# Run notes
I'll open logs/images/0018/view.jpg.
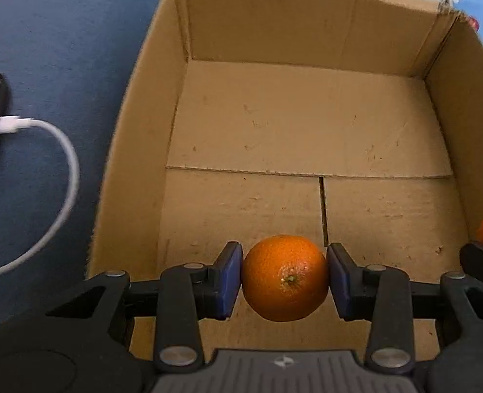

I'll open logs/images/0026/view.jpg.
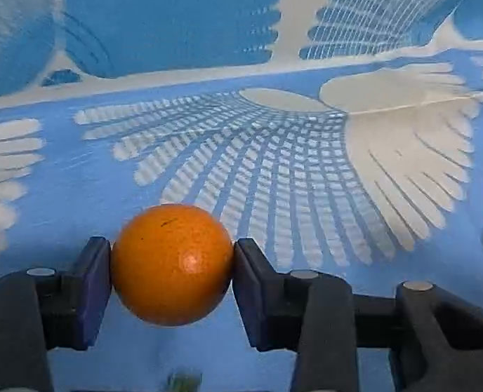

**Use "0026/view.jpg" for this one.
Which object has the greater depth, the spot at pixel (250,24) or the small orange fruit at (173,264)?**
the spot at pixel (250,24)

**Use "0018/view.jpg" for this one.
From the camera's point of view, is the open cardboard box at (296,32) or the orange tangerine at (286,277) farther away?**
the open cardboard box

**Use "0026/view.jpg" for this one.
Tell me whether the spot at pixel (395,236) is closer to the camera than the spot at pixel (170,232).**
no

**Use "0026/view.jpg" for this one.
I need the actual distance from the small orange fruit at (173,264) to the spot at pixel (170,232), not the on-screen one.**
0.010 metres

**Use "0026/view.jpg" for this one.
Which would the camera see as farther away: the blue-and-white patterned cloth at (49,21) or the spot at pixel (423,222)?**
the spot at pixel (423,222)

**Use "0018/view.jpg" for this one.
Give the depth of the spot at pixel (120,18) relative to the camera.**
0.287 metres

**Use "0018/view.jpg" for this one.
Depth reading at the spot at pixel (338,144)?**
0.320 metres

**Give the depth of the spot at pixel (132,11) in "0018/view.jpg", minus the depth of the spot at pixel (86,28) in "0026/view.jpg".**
0.052 metres

